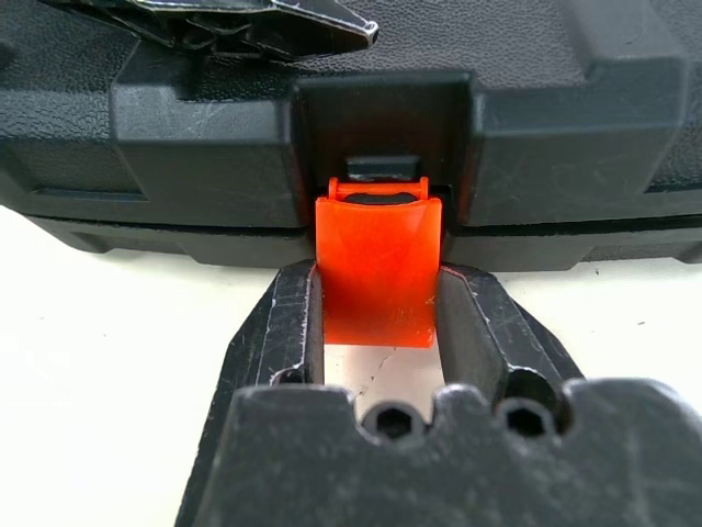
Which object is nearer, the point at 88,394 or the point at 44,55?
the point at 44,55

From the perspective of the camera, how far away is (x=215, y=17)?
0.264ft

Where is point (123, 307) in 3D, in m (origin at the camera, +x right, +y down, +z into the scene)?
(-0.070, 0.015, 0.136)

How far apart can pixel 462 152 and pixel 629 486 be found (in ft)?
0.198

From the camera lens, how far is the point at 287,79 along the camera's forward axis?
0.280 ft

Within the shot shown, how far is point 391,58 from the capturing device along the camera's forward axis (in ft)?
0.281

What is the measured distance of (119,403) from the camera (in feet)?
0.396

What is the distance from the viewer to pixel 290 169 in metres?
0.088

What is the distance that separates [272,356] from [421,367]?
2.43 inches

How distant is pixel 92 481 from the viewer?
0.362 feet

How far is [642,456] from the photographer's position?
0.047 meters

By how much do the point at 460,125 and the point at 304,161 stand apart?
0.032 metres

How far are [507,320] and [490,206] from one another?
28 millimetres

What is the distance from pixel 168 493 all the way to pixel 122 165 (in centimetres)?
8.0

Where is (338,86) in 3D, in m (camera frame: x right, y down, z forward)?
(-0.002, -0.034, 0.084)

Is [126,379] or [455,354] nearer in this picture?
[455,354]

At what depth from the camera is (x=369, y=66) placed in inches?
3.33

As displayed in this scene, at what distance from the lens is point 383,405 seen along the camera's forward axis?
0.198 feet

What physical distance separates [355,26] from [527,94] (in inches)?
1.33

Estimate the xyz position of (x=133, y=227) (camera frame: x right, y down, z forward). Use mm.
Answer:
(-56, -9, 114)

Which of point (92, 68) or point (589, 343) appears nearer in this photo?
point (92, 68)
